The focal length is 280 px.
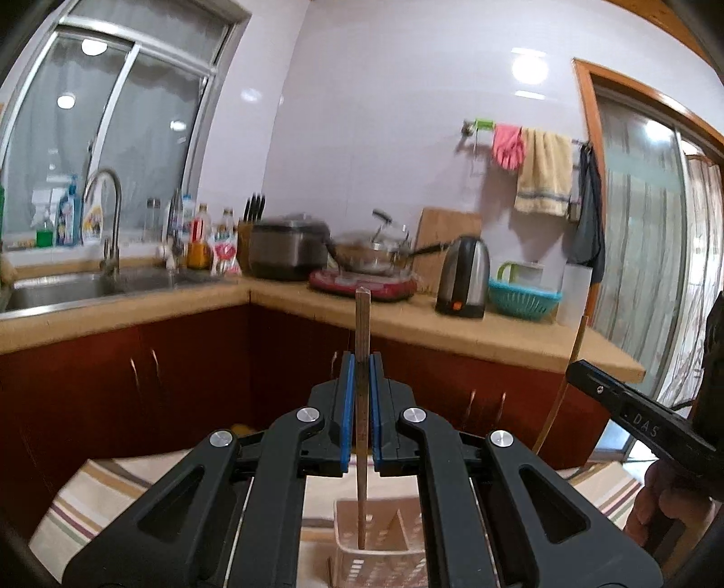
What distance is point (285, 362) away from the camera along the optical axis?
2.598 feet

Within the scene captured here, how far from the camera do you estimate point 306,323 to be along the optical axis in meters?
0.738

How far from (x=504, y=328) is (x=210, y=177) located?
1.377m

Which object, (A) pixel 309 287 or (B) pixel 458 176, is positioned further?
(B) pixel 458 176

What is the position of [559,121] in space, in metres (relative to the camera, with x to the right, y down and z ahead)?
(0.852, -0.737, 0.803)

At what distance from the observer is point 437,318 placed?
0.698m

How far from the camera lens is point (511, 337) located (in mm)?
589

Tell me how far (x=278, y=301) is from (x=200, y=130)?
1.075m

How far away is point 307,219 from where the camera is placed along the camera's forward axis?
3.306 feet

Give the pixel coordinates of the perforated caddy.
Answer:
(378,559)

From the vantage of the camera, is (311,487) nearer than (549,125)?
Yes

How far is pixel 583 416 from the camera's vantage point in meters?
0.456

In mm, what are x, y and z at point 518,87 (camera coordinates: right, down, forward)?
(708, -927, 851)

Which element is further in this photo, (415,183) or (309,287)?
(415,183)

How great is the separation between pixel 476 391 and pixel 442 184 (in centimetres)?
85.2

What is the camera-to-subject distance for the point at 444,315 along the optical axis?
0.743 metres

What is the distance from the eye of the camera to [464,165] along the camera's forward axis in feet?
3.353

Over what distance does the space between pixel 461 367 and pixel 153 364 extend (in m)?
0.721
